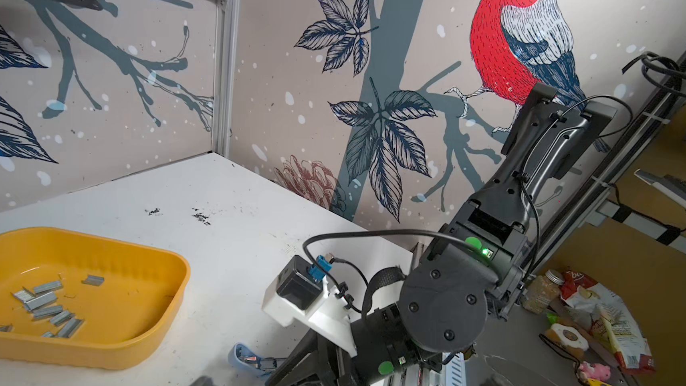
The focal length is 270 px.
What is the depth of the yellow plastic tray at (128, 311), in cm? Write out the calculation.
Actual size ≈ 18.0 cm
Edges: (65, 364), (80, 233)
Apparent size = √((80 − 65)² + (364 − 233)²) = 132 px
Distance from the camera = focal length × actual size / apparent size = 270 × 18.0 / 132 = 36.8 cm
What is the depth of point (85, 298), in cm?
39.6
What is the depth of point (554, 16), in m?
0.533
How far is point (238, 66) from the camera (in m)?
0.793
